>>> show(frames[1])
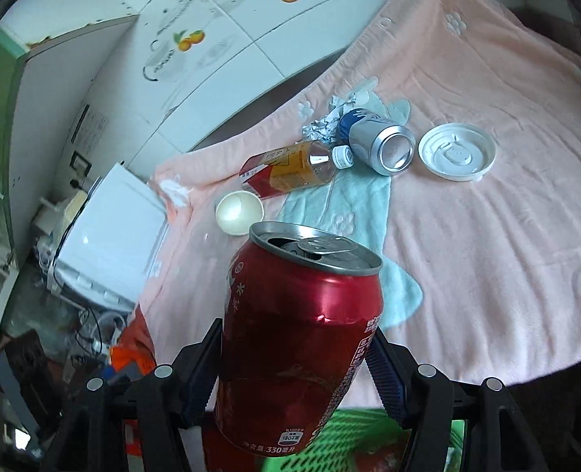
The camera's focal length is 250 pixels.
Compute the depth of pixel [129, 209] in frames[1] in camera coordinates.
The z-distance from the camera to pixel [129, 209] in frames[1] is 51.3 cm.
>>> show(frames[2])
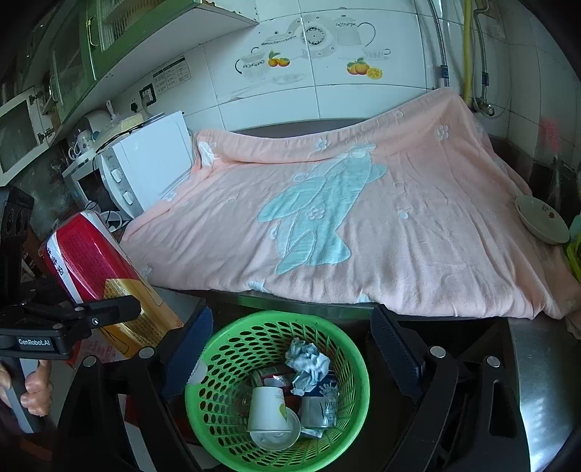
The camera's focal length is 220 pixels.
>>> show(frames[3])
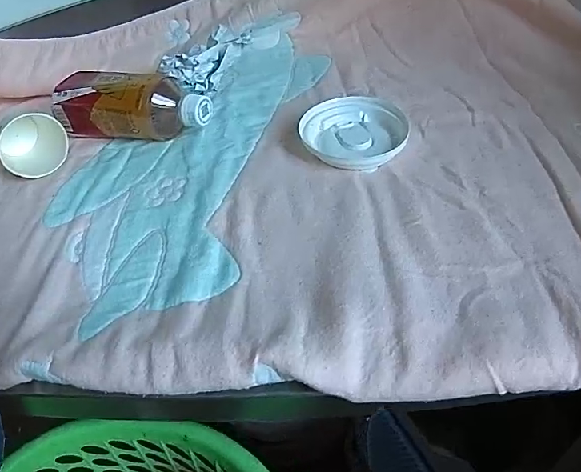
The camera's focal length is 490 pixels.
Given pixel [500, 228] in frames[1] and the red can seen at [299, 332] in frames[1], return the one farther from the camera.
In terms of distance to the camera, between pixel [500, 228] in frames[1] and the red can seen at [299, 332] in frames[1] the larger belongs to pixel [500, 228] in frames[1].
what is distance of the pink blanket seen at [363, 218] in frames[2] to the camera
Along the camera's viewing axis, the pink blanket seen at [363, 218] in frames[2] is 39.1 cm out.
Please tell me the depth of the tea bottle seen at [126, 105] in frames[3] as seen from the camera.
From the lens, the tea bottle seen at [126, 105] in frames[3] is about 44.0 cm away.
